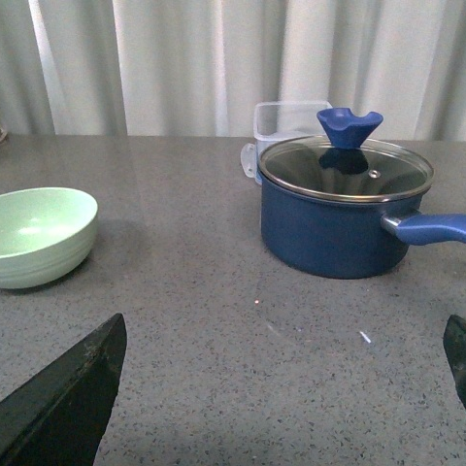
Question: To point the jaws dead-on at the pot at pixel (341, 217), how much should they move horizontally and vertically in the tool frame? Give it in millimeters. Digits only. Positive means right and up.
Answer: (+73, -82)

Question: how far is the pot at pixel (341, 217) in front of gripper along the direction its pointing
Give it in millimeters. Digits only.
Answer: 221

